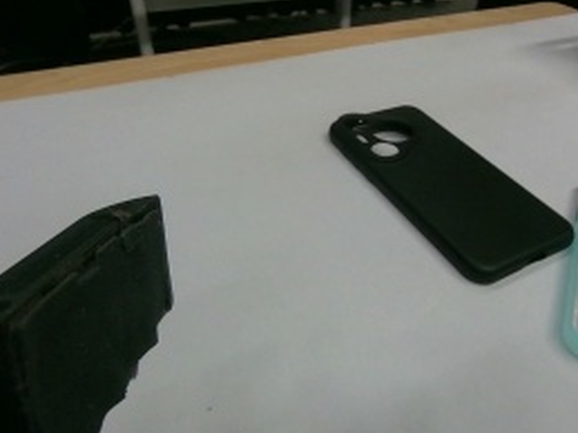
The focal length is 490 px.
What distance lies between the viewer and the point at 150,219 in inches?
3.34

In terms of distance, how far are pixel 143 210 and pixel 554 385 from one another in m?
0.188

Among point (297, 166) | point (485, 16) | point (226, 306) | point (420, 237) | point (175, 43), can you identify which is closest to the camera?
point (226, 306)

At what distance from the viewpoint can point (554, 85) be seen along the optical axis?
41.2 cm

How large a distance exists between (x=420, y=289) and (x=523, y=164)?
145 millimetres

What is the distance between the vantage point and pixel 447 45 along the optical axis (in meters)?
0.480

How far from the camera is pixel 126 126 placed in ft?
1.164

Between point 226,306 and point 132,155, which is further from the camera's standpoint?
point 132,155

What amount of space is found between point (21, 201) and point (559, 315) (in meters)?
0.292

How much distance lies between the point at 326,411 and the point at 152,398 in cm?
6.7

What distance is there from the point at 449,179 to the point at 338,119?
0.305ft

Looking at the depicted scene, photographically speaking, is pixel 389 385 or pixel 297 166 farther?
pixel 297 166

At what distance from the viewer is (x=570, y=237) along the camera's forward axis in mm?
252

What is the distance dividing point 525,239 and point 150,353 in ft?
0.630

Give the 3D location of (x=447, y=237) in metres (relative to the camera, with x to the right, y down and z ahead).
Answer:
(0.084, 0.011, 0.250)

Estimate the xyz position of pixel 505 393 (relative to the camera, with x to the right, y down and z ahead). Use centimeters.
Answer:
(8.9, 7.3, 19.1)

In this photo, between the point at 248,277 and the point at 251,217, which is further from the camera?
the point at 251,217

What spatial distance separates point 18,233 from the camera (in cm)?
27.3

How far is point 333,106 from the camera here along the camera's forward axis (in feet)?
1.246

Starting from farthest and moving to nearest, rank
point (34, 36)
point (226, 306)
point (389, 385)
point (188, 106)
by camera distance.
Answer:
point (34, 36) → point (188, 106) → point (226, 306) → point (389, 385)

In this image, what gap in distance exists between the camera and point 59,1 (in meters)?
1.535

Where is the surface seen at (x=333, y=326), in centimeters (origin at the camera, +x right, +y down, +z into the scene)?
(2.1, 5.0, 22.1)

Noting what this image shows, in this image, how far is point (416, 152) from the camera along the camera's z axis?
1.017 feet
